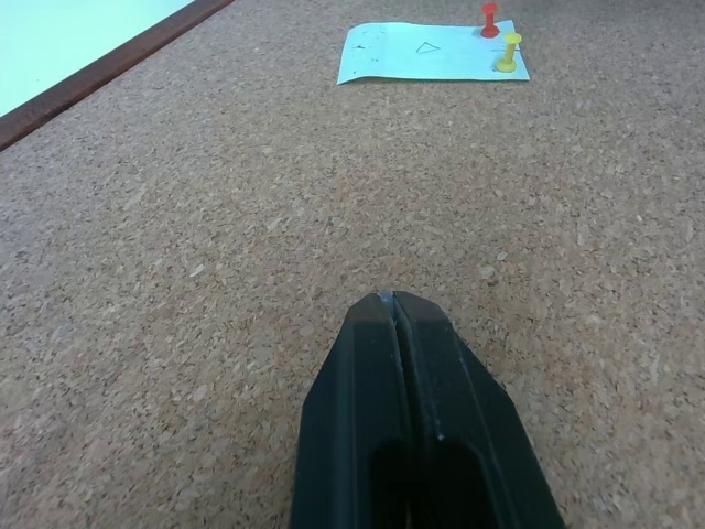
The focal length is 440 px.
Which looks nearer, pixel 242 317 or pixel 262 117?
pixel 242 317

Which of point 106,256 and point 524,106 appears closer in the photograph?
point 106,256

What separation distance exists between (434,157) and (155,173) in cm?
9.3

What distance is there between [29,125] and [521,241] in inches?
7.39

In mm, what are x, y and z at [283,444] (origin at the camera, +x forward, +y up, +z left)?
(88, -36, 14)

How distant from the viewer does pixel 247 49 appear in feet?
0.65

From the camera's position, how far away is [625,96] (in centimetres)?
15.4

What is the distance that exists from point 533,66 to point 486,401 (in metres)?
0.15

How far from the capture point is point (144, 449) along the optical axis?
0.294 ft

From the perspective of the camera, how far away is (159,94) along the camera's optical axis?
0.18 meters

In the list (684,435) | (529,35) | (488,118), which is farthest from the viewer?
(529,35)

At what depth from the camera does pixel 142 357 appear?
103 millimetres

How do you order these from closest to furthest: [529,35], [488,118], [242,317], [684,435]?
1. [684,435]
2. [242,317]
3. [488,118]
4. [529,35]

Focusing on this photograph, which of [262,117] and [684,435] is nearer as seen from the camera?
[684,435]

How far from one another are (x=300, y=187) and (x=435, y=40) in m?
0.10

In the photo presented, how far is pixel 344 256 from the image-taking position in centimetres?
11.7

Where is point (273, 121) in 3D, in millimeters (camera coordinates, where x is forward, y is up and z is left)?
(159, 53, 29)

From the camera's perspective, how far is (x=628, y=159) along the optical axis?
13.3cm

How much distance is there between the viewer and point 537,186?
0.13 m

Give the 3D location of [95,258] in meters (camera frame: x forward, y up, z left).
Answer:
(0.123, 0.002, 0.074)

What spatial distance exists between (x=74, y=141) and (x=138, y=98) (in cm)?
3.2

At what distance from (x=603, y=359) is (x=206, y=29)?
0.22 m

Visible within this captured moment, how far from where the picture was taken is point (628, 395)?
8.9cm
